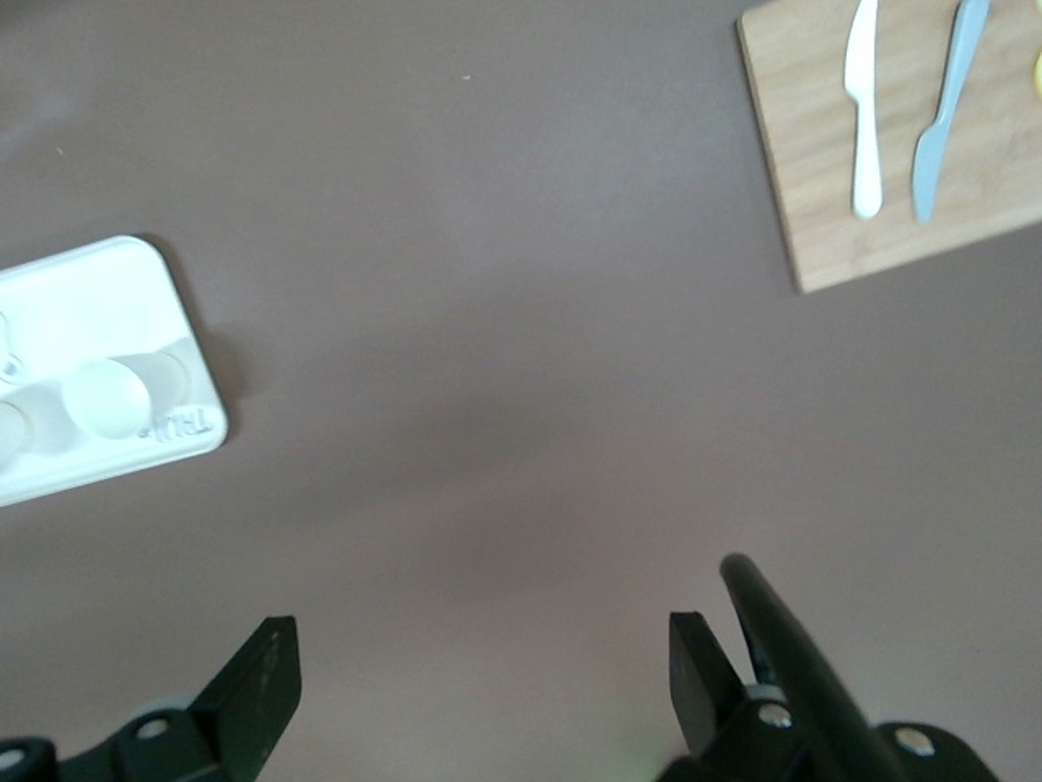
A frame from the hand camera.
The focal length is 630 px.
> Is the white cup located at (114, 398)'s width bigger than 10 centimetres?
no
